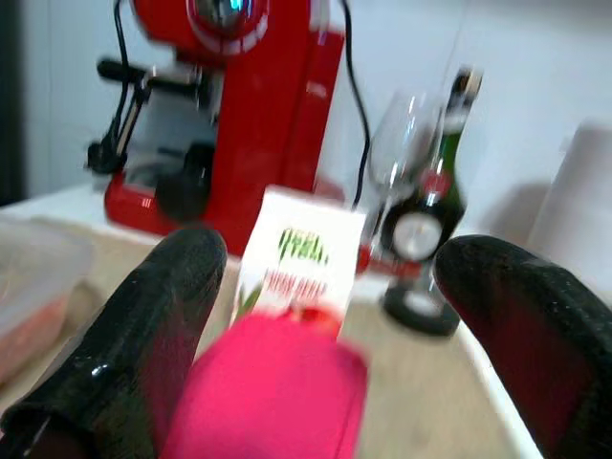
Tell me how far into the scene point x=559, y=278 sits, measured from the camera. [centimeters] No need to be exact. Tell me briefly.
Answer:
It's about 7 cm away.
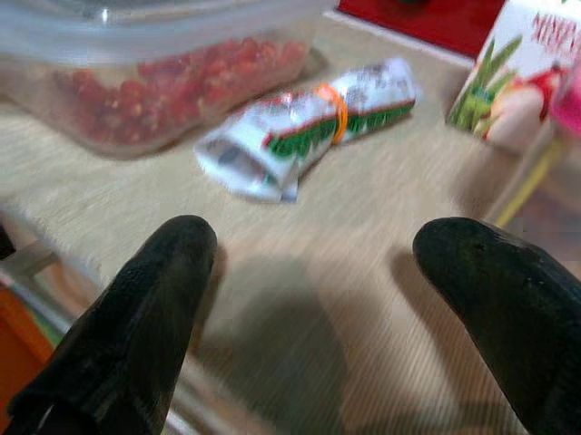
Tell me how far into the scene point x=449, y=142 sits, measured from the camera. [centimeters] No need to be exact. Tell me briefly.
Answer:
It's about 20 cm away.
